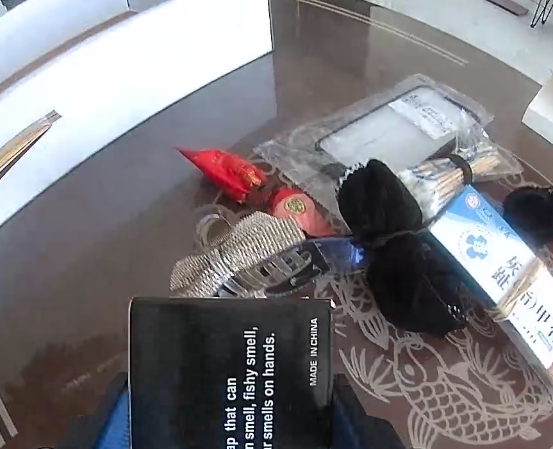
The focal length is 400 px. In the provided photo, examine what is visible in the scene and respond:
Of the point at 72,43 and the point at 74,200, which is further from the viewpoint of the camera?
the point at 72,43

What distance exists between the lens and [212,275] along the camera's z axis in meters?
0.210

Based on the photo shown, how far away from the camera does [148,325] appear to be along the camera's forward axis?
4.07 inches

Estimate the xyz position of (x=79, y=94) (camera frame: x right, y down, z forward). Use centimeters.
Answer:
(-16.5, -11.9, 30.0)

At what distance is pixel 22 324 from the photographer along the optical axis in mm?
232

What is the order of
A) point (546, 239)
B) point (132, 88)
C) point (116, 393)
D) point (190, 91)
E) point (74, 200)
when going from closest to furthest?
point (116, 393) < point (546, 239) < point (74, 200) < point (132, 88) < point (190, 91)

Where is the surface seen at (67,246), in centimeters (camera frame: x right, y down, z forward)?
(-15.8, 1.4, 27.1)

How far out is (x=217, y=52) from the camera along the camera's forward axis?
1.265 feet

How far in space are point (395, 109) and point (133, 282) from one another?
0.262 metres

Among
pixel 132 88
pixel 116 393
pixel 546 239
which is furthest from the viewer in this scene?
pixel 132 88

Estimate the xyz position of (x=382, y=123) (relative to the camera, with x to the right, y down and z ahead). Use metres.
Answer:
(0.092, -0.088, 0.323)

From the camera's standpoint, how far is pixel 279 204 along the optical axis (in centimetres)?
25.5

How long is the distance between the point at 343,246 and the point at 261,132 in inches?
6.06

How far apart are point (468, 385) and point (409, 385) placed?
0.039 m

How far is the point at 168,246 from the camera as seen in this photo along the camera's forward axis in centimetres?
26.6

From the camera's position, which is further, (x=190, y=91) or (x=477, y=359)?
(x=190, y=91)

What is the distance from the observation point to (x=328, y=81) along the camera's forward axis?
0.381m

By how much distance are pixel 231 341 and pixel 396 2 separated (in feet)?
7.450

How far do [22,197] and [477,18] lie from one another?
2.321 m

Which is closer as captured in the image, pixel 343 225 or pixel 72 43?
pixel 343 225

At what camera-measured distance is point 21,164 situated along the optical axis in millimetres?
291

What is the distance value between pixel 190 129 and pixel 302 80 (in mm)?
127

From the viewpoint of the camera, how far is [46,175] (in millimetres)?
313
